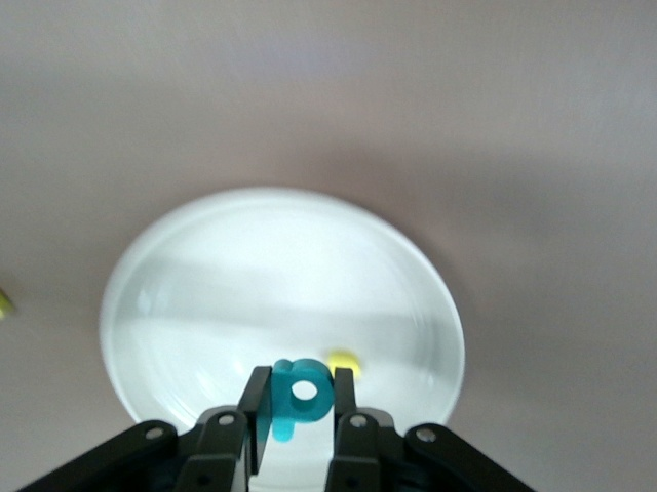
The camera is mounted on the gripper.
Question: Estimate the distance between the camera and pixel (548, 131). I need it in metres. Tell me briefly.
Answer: Maybe 0.193 m.

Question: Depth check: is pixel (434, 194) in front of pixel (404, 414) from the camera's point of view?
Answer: yes

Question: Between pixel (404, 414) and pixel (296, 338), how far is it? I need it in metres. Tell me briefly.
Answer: approx 0.081 m

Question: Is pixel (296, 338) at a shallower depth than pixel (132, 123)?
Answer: no

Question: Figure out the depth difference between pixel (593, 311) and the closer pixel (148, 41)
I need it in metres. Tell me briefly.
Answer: by 0.042 m

